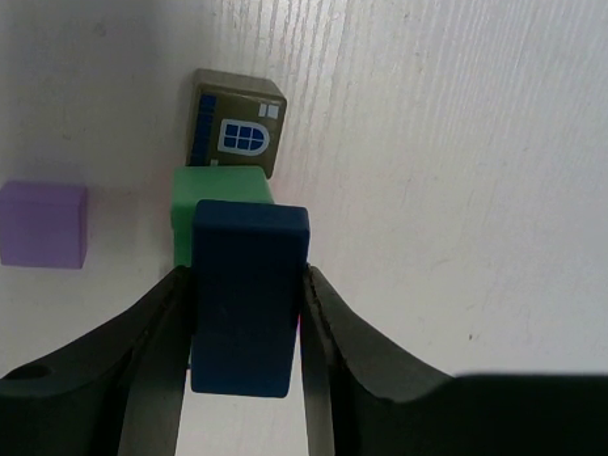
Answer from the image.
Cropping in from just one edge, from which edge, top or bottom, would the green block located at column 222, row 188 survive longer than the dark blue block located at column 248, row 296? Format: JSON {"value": "bottom"}
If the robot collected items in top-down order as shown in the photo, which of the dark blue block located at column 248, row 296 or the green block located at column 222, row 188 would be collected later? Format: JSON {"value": "the dark blue block"}
